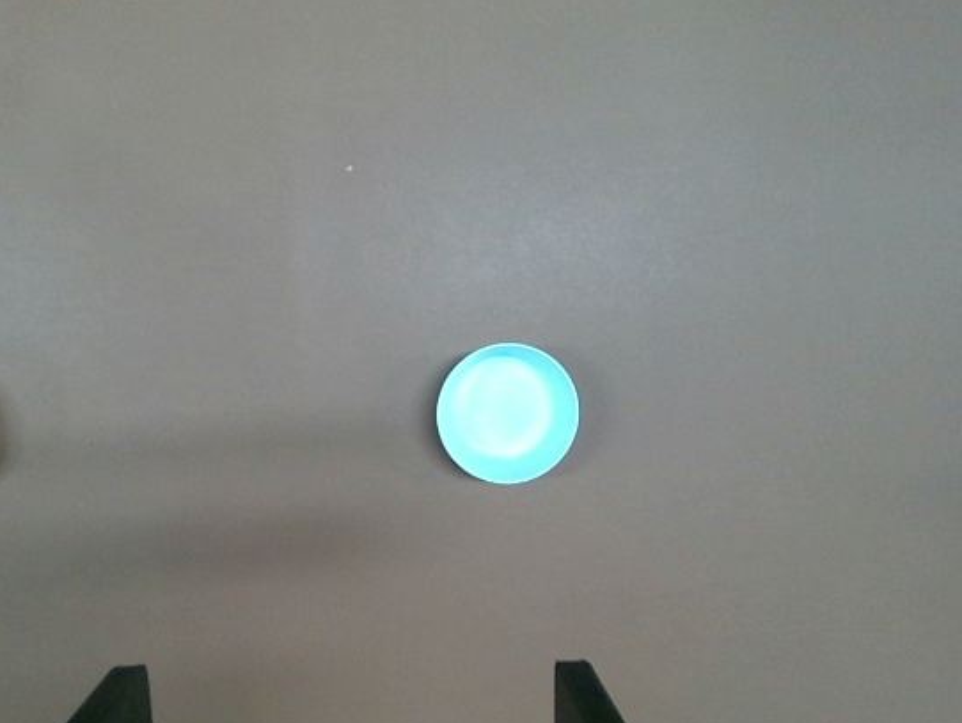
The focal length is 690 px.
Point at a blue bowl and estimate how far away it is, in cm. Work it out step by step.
Location: (506, 402)
Endpoints: (437, 413), (579, 413)
Apparent size = 579 - 437 = 142 px
Actual size ~ 12.2 cm
Depth = focal length * actual size / apparent size = 690 * 12.2 / 142 = 59.3 cm
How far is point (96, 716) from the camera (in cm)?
12.6
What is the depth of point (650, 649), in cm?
64.8
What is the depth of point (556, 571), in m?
0.639
